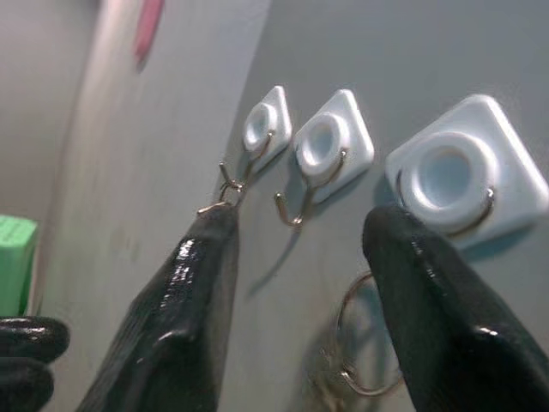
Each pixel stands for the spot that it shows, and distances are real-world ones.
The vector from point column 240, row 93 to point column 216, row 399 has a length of 216 mm.
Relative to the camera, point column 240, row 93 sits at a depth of 250 mm.
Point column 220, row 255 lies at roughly 72 mm from the camera.
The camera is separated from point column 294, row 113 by 188 mm.
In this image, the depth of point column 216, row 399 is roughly 70 mm.
